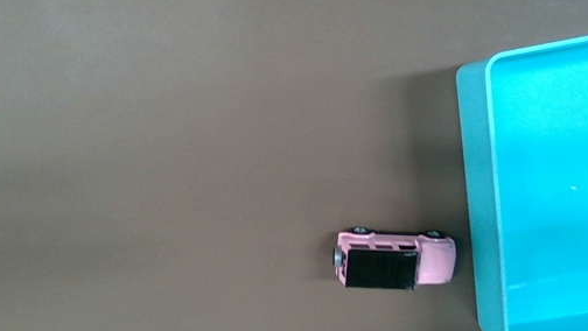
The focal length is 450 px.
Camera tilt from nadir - 12 degrees
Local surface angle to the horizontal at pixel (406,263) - 3 degrees
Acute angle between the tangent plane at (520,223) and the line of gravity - 89 degrees
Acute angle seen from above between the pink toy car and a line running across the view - 2 degrees
